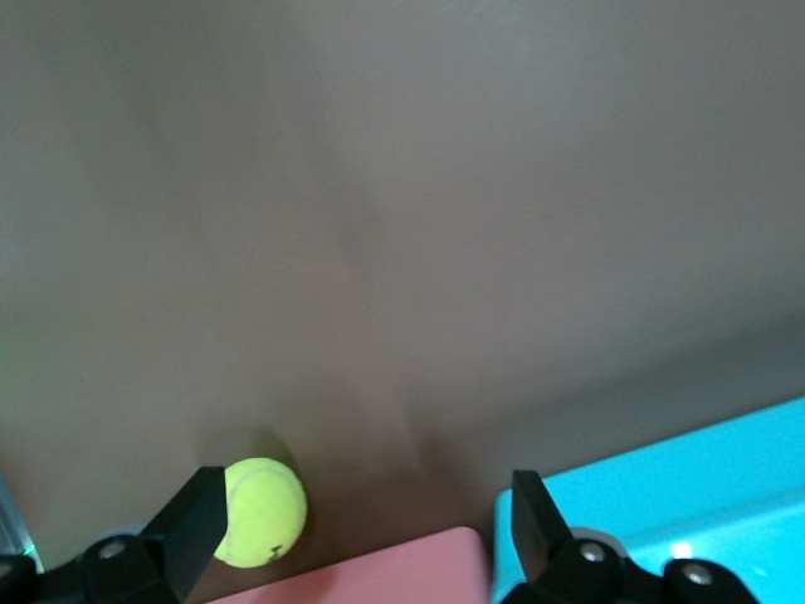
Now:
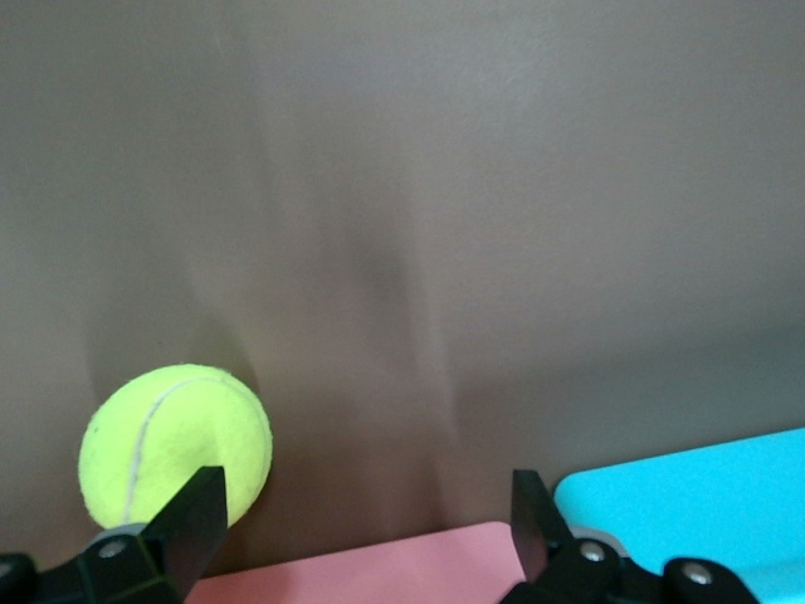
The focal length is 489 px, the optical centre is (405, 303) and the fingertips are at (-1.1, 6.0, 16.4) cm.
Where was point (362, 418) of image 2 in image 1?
[362, 470]
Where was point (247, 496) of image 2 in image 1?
[292, 534]
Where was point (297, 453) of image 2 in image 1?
[323, 499]
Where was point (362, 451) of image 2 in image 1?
[365, 490]
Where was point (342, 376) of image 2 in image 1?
[343, 447]
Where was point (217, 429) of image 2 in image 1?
[267, 500]
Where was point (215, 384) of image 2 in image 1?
[263, 472]
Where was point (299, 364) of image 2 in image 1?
[316, 444]
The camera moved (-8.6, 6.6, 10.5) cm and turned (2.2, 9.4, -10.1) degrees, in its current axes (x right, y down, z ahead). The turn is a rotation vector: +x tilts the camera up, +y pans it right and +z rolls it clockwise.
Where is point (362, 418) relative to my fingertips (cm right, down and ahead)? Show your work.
Match in image 1: (362, 470)
Lens distortion: small
With the camera's turn undone = (362, 470) rotated by (-2.2, -9.4, 10.1) degrees = (246, 479)
Parallax in x = 246 − 362 = -116 px
Pixels from centre = 246 − 405 = -159 px
Depth = (focal length × move right − pixels from centre × move ahead) ÷ parallax = (489 × (-8.6) − (-159) × 10.5) ÷ (-116) = (-4205.4 − (-1669.5)) ÷ (-116) = -2535.9 ÷ (-116) = 21.9 cm
Right of the camera = (x − centre x) × depth ÷ focal length = (362 − 405) × 21.9 ÷ 489 = -1.9 cm
Down from the camera = (y − centre y) × depth ÷ focal length = (418 − 303) × 21.9 ÷ 489 = 5.2 cm
From the fingertips = (right, down, depth) − fingertips = (-1.9, 5.2, 21.9) − (-1.1, 6.0, 16.4) = (-0.8, -0.8, 5.5) cm
If I closed now, would that point be between the fingertips? no
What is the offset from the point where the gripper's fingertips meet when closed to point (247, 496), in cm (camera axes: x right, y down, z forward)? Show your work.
Match in image 1: (292, 534)
Lens distortion: small
With the camera's turn undone = (292, 534) rotated by (-2.2, -9.4, 10.1) degrees = (156, 540)
Parallax in x = 156 − 247 = -91 px
Pixels from centre = 156 − 405 = -249 px
Depth = (focal length × move right − pixels from centre × move ahead) ÷ parallax = (489 × (-8.6) − (-249) × 10.5) ÷ (-91) = (-4205.4 − (-2614.5)) ÷ (-91) = -1590.9 ÷ (-91) = 17.5 cm
Right of the camera = (x − centre x) × depth ÷ focal length = (247 − 405) × 17.5 ÷ 489 = -5.7 cm
Down from the camera = (y − centre y) × depth ÷ focal length = (496 − 303) × 17.5 ÷ 489 = 6.9 cm
From the fingertips = (right, down, depth) − fingertips = (-5.7, 6.9, 17.5) − (-1.1, 6.0, 16.4) = (-4.6, 0.9, 1.1) cm
If I closed now, would that point be between the fingertips? maybe
